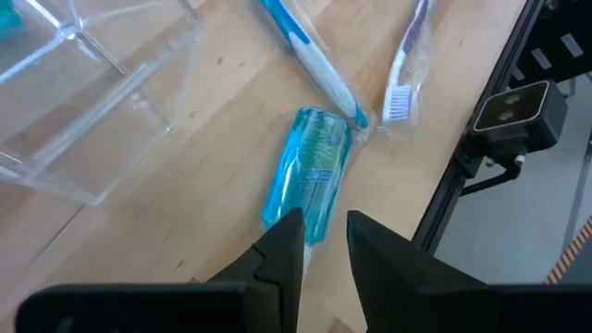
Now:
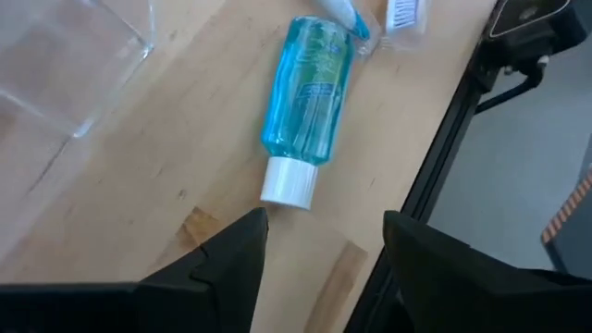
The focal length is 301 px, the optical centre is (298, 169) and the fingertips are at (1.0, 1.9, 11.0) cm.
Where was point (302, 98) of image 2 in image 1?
[302, 183]
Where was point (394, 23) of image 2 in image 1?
[390, 116]
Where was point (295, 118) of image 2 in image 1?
[295, 201]
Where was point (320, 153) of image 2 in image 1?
[316, 233]
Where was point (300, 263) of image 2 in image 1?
out of view
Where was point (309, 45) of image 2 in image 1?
[311, 135]
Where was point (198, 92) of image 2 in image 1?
[208, 166]
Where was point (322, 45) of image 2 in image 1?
[323, 135]
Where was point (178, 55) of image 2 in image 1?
[196, 132]
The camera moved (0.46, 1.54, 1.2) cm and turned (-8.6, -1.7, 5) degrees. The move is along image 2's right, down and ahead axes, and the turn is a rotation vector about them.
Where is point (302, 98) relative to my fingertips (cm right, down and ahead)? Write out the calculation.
Same point in image 1: (302, 183)
Lens distortion: small
Corrected for the turn = (302, 183) rotated by (8.6, 1.7, -5) degrees = (310, 137)
Shift in y = 137 - 98 = 39 px
Pixels from centre = 137 - 169 = -32 px
Depth = (focal length · move down - pixels from centre · move ahead) / shift = (301 · 1.54 - (-32) · 1.2) / 39 = (463.54 - (-38.4)) / 39 = 501.94 / 39 = 12.9 cm
Right of the camera = (x - centre x) · depth / focal length = (302 - 298) · 12.9 / 301 = 0.2 cm
Down from the camera = (y - centre y) · depth / focal length = (98 - 169) · 12.9 / 301 = -3.0 cm
From the fingertips = (right, down, depth) - fingertips = (0.2, -3.0, 12.9) - (1.0, 1.9, 11.0) = (-0.8, -4.9, 1.9) cm
Would closing now pinch that exact spot? no
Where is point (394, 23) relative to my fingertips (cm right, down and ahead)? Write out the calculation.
Same point in image 1: (390, 116)
Lens distortion: small
Corrected for the turn = (390, 116) rotated by (8.6, 1.7, -5) degrees = (397, 58)
Shift in y = 58 - 23 = 35 px
Pixels from centre = 58 - 169 = -111 px
Depth = (focal length · move down - pixels from centre · move ahead) / shift = (301 · 1.54 - (-111) · 1.2) / 35 = (463.54 - (-133.2)) / 35 = 596.74 / 35 = 17.0 cm
Right of the camera = (x - centre x) · depth / focal length = (394 - 298) · 17.0 / 301 = 5.4 cm
Down from the camera = (y - centre y) · depth / focal length = (23 - 169) · 17.0 / 301 = -8.2 cm
From the fingertips = (right, down, depth) - fingertips = (5.4, -8.2, 17.0) - (1.0, 1.9, 11.0) = (4.4, -10.1, 6.0) cm
Would closing now pinch that exact spot? no
